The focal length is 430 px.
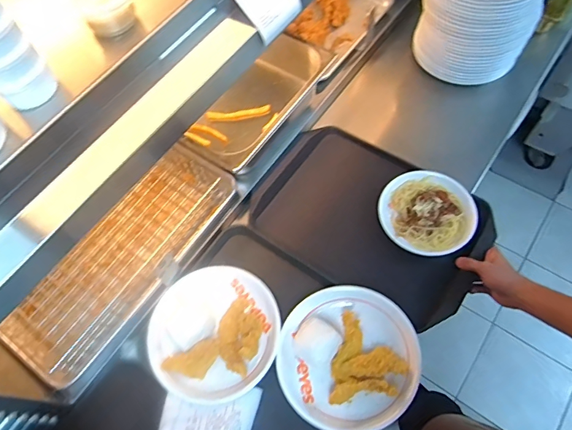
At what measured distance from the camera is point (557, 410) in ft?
4.467

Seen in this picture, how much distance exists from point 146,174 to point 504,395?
130.5 cm

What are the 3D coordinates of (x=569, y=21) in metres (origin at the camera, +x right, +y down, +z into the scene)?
(0.710, -0.483, 1.072)

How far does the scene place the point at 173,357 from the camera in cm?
69.6

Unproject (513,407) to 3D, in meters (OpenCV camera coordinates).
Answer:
(0.726, 0.614, 1.368)

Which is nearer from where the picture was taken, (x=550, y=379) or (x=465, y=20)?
(x=465, y=20)

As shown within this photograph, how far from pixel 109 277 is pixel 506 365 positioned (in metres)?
1.310

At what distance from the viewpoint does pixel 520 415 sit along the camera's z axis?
135.6 cm

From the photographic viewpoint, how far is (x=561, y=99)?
1.438 m

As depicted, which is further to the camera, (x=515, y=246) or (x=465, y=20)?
(x=515, y=246)

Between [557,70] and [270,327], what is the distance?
1.297 meters

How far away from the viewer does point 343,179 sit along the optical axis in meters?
0.851

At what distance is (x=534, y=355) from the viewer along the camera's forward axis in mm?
1439

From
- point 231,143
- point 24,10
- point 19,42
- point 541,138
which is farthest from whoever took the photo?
point 541,138

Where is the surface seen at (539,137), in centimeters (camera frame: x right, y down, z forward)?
(95.4, -29.0, 161.4)

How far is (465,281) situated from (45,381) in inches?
27.53

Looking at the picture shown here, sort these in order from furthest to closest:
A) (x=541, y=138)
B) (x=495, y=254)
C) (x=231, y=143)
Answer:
(x=541, y=138) → (x=231, y=143) → (x=495, y=254)

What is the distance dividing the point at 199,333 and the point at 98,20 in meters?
0.488

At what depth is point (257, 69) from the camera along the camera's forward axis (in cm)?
90.3

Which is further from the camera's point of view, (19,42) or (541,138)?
(541,138)

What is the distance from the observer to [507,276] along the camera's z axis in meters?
0.675

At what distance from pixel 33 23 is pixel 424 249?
67.3 cm

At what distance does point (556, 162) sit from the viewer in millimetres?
1689
